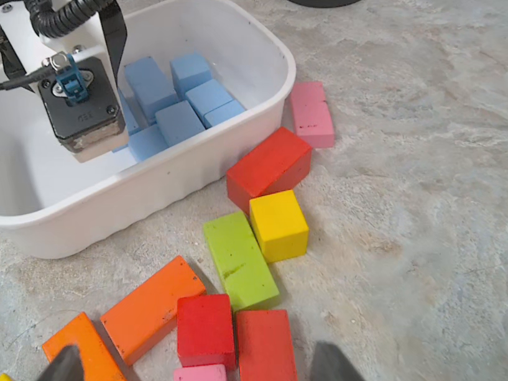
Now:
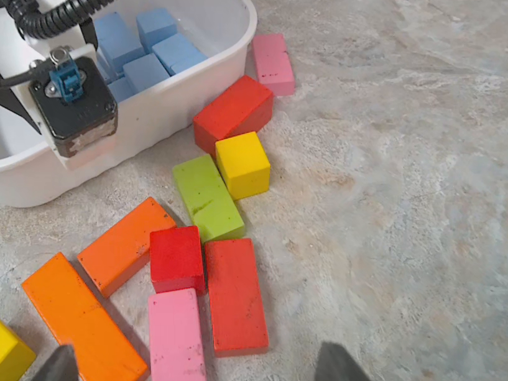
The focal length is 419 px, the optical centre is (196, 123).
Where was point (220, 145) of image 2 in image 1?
[254, 202]
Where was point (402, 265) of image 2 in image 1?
[458, 352]
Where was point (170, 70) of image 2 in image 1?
[203, 120]
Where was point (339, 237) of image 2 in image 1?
[384, 313]
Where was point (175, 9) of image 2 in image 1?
[210, 53]
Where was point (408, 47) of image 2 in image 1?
[459, 99]
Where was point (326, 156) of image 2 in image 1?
[369, 218]
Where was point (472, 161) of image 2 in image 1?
out of view
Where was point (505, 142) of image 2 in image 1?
out of view
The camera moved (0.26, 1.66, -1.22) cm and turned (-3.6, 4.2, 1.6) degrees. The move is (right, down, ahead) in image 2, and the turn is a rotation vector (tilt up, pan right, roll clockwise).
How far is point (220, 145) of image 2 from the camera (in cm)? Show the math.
Match in image 1: (254, 202)
Lens distortion: small, but non-square pixels can throw off triangulation
Depth ≈ 29.3 cm
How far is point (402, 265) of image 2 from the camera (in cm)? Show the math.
Match in image 1: (458, 352)
Lens distortion: small, but non-square pixels can throw off triangulation
Depth ≈ 26.1 cm
